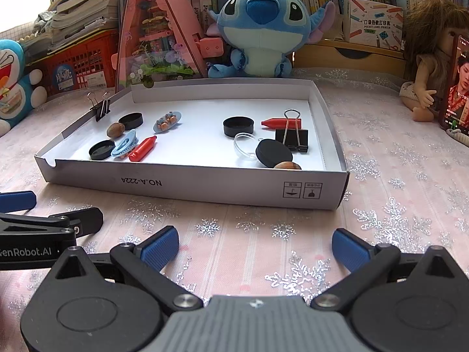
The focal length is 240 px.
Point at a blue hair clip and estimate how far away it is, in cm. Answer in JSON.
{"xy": [131, 140], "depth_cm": 23.3}
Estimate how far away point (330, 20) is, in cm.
36.1
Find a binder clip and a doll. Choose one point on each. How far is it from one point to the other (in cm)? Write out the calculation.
Binder clip: at (295, 139), depth ≈ 23.5 cm
Doll: at (433, 24), depth ≈ 26.5 cm
Offset in the image plane ≈ 33.1 cm
Depth offset = 26.5 - 23.5 = 3.0 cm
Straight-line distance = √(offset in the image plane² + depth offset²) = √(33.1² + 3.0²) = 33.2 cm
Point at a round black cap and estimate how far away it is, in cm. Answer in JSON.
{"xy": [270, 151], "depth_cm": 21.2}
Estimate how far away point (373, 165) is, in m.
0.220
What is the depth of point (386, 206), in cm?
17.5
